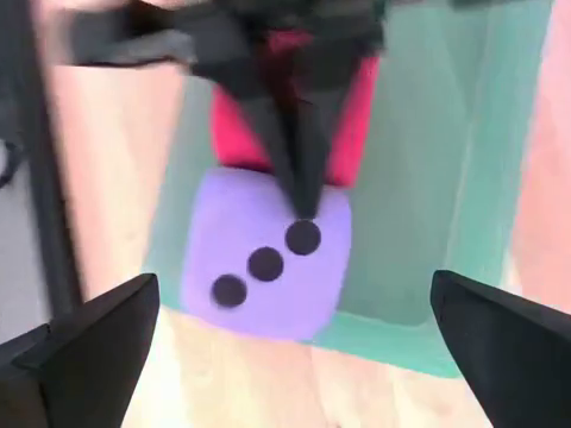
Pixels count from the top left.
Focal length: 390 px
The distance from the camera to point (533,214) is 0.250 m.
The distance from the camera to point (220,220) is 0.182 m.
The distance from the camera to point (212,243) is 0.181 m.
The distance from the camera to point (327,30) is 0.134 m.
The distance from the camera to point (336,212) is 0.183 m.
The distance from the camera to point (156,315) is 0.104 m.
